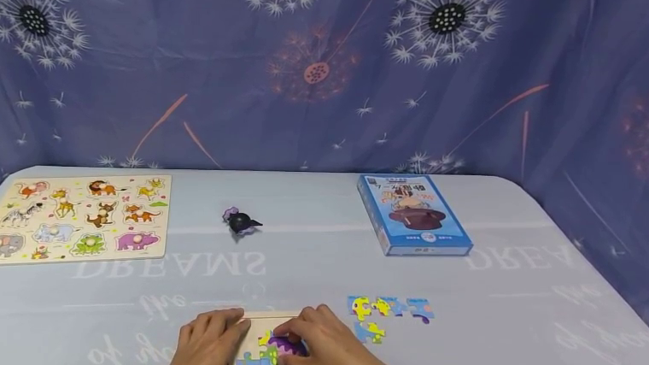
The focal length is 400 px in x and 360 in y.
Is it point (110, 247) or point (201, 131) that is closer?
point (110, 247)

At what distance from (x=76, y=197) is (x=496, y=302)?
69.2 cm

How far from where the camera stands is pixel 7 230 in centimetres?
54.2

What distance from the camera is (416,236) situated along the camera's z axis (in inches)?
26.33

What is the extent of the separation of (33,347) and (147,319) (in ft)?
0.451

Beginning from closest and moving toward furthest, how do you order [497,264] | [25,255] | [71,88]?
[25,255]
[71,88]
[497,264]

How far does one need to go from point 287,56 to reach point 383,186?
1.032 feet

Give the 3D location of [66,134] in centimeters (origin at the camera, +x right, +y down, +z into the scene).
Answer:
(-48.4, -10.2, 66.6)

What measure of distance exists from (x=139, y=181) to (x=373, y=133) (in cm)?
45.7

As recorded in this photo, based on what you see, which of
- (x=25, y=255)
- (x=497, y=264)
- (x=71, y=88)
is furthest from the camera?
(x=497, y=264)

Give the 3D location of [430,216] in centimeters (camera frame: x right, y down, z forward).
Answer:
(16.8, 6.2, 70.6)

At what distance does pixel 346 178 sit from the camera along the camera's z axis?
836 millimetres

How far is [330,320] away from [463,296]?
0.780 feet

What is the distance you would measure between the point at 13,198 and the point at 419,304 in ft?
2.249

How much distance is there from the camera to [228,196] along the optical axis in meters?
0.715

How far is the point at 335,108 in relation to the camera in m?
0.719

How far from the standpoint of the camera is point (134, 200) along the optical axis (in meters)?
0.654

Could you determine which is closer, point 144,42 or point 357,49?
point 144,42

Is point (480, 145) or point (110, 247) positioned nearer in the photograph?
point (110, 247)

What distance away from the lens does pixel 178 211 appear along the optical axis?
65.3cm

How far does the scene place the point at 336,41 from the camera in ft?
2.027

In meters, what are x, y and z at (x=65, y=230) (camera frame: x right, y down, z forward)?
(-0.414, 0.087, 0.568)

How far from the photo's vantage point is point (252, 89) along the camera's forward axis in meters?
0.651
